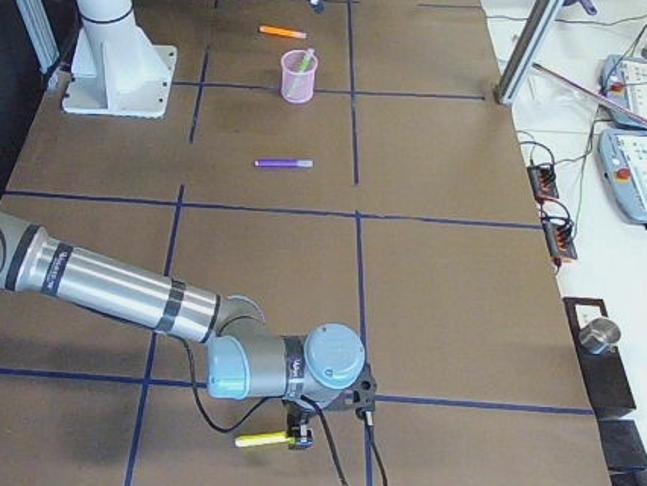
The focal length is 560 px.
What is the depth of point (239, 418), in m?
0.983
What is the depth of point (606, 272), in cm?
127.6
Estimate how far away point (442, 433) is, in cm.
97.2
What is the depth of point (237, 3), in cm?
168.5
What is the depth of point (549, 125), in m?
1.546
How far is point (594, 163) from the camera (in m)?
1.462
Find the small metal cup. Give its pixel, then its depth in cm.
(600, 334), 109.1 cm
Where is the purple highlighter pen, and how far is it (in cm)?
(258, 163), 132.0 cm
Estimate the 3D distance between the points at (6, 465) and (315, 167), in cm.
86.0
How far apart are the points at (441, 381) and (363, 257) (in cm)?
29.0
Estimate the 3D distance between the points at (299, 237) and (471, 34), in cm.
88.4
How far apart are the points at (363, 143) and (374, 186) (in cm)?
13.2
